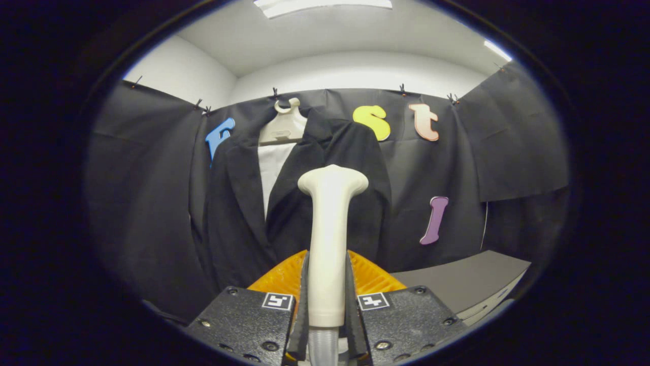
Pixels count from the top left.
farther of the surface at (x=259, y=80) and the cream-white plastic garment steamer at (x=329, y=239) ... surface at (x=259, y=80)
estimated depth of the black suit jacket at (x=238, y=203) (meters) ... 0.270
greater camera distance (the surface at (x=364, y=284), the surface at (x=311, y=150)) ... surface at (x=311, y=150)
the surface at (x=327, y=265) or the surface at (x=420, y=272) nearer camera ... surface at (x=327, y=265)
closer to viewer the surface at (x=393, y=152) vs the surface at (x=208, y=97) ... surface at (x=393, y=152)
